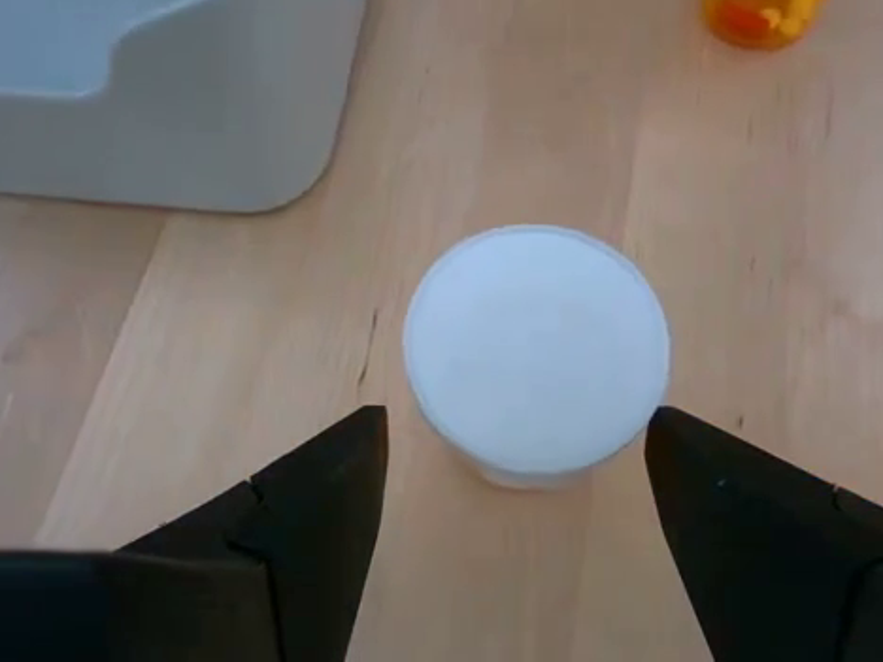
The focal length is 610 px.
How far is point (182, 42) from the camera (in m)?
0.12
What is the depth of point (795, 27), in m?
0.20
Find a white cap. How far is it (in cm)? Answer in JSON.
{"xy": [536, 329], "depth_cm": 10.6}
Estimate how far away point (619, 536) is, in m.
0.15
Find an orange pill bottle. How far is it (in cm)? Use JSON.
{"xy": [759, 14], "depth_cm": 19.2}
